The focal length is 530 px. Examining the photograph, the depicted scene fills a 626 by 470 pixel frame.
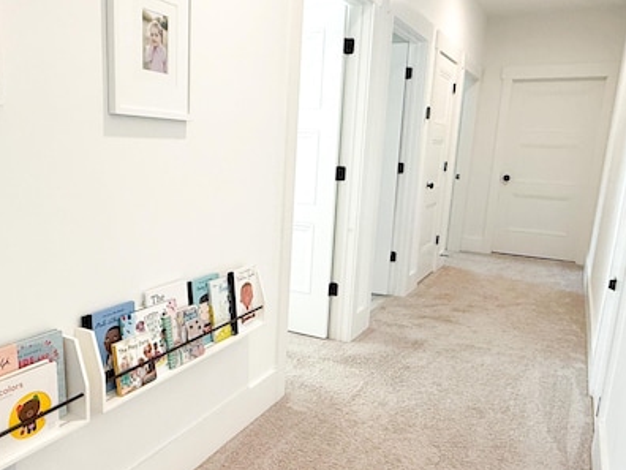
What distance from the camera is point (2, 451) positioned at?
107 centimetres

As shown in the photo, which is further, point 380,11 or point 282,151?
point 380,11

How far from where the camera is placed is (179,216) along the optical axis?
1681 millimetres

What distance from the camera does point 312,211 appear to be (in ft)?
10.4

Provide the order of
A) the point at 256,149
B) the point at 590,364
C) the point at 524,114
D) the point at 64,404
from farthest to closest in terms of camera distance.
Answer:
the point at 524,114 > the point at 590,364 > the point at 256,149 > the point at 64,404

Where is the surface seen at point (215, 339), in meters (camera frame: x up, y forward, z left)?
(-0.37, 1.82, 0.34)

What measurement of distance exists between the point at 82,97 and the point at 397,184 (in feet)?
11.0

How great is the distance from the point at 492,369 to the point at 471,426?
2.38ft

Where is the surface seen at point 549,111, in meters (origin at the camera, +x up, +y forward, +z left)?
(1.35, 6.35, -2.58)

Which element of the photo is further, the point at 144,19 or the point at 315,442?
the point at 315,442

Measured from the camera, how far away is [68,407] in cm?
127

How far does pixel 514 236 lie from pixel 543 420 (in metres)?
4.43

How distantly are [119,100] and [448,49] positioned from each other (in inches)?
156

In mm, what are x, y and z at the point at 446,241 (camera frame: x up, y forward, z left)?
(-89, 6633, -1570)

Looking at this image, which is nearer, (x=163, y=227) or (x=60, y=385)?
(x=60, y=385)

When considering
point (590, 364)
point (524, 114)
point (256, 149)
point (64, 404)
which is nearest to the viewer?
point (64, 404)

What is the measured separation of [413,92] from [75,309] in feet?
11.4

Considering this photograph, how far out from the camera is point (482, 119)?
21.7 ft

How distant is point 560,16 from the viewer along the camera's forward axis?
20.1 ft

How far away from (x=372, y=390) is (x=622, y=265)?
4.13 feet

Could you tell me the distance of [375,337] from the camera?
11.1ft

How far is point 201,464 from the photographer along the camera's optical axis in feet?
6.21

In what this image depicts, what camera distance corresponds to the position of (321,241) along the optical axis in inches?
125
